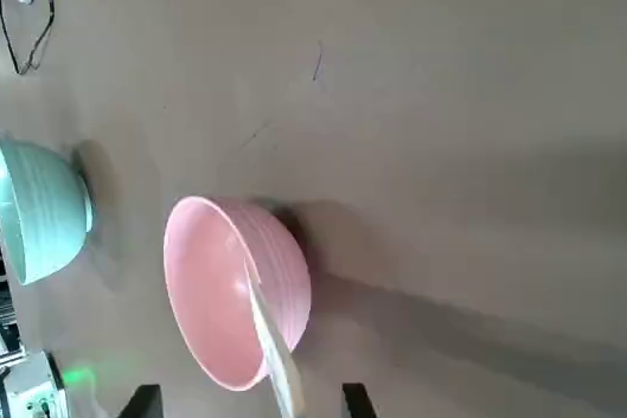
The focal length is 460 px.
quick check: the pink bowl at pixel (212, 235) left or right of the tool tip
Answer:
Left.
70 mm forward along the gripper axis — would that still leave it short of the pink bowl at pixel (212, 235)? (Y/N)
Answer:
Y.
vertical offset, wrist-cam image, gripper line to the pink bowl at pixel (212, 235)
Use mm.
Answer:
36 mm up.
